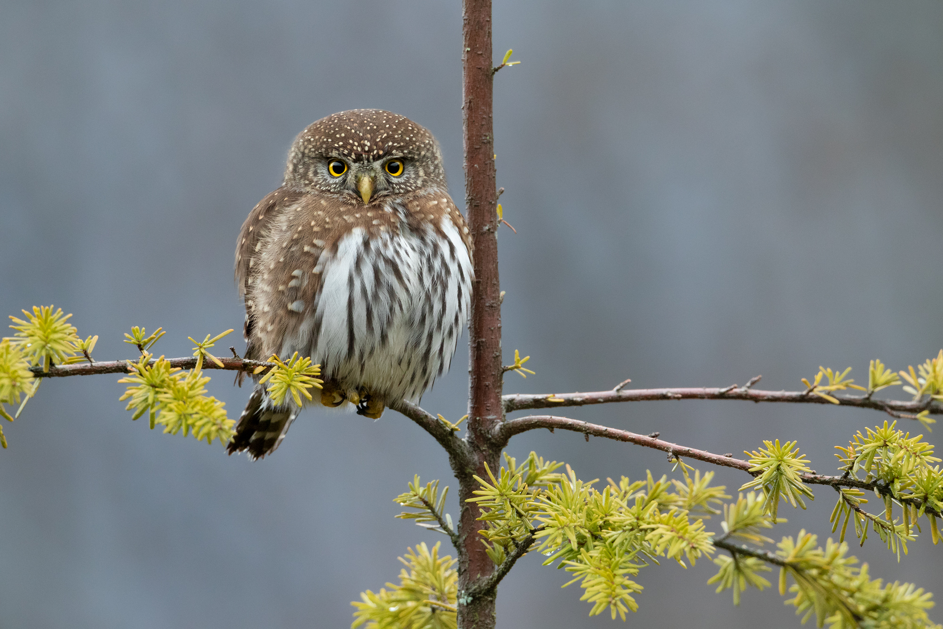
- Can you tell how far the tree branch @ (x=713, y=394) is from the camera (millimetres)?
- 459 mm from the camera.
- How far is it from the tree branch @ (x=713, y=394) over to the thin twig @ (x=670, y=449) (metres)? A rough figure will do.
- Straight line: 0.04 m.
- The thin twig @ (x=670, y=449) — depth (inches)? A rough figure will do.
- Roughly 17 in.
